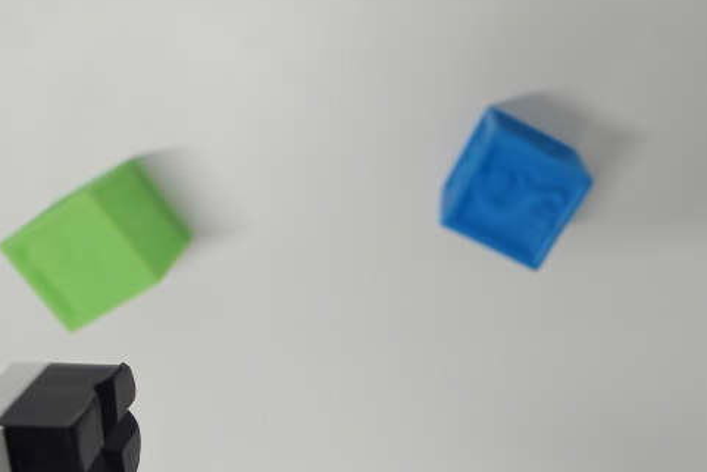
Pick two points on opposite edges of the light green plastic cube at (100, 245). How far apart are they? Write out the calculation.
Physical span: about 5.6 cm
Edge pixels: (65, 197), (136, 295)
Span in pixels = sqrt((136 - 65)^2 + (295 - 197)^2) = 121 px
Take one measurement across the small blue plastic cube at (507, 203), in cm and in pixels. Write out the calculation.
Physical span: about 6.6 cm
Edge pixels: (485, 244), (546, 133)
Span in pixels = sqrt((546 - 485)^2 + (244 - 133)^2) = 127 px
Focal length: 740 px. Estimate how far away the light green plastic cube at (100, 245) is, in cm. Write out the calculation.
Depth = focal length * physical span / span in pixels = 740 * 5.6 / 121 = 34.2 cm
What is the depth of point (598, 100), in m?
0.383
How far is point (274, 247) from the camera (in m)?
0.409
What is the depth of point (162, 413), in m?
0.443
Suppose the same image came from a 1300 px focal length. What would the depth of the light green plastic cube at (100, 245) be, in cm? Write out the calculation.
Depth = focal length * physical span / span in pixels = 1300 * 5.6 / 121 = 60.2 cm
